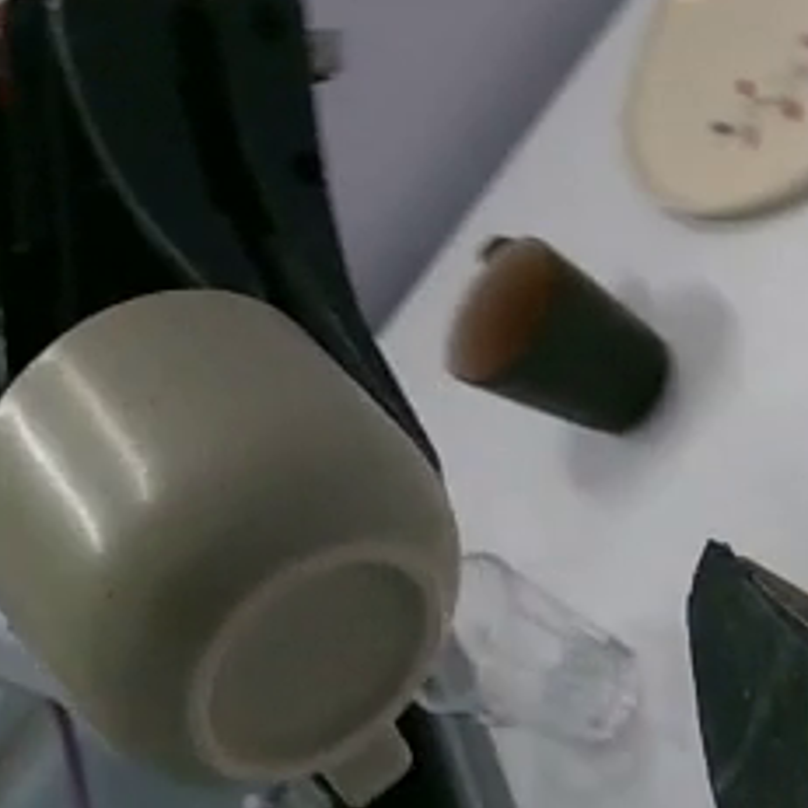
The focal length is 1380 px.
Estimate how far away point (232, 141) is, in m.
0.267
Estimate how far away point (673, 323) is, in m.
0.610
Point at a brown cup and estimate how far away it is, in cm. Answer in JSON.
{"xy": [543, 337], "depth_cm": 55.6}
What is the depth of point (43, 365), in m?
0.203
